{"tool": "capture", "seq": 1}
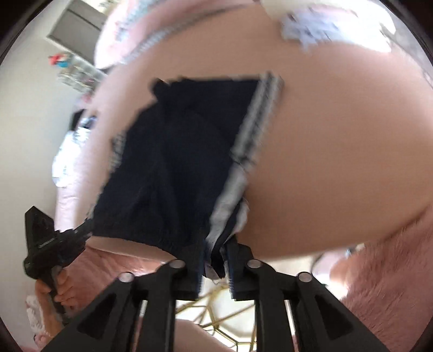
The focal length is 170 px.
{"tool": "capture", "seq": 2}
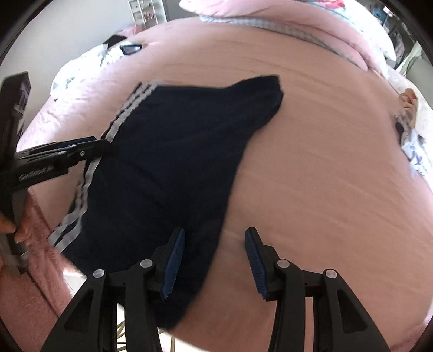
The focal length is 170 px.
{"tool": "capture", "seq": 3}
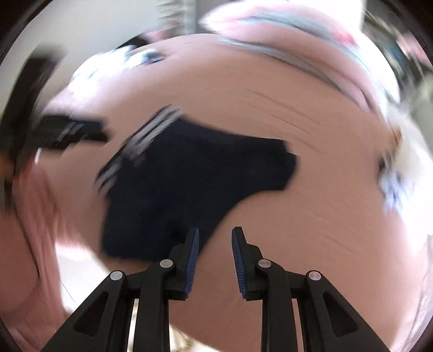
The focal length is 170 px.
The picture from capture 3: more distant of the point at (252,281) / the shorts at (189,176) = The shorts at (189,176)
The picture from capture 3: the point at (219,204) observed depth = 20 cm
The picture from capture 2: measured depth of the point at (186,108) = 20 cm
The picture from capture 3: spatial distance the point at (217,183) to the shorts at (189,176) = 4 cm
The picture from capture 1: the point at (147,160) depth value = 20 cm
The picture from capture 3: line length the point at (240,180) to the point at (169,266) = 16 cm
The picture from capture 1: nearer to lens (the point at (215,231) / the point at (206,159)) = The point at (215,231)
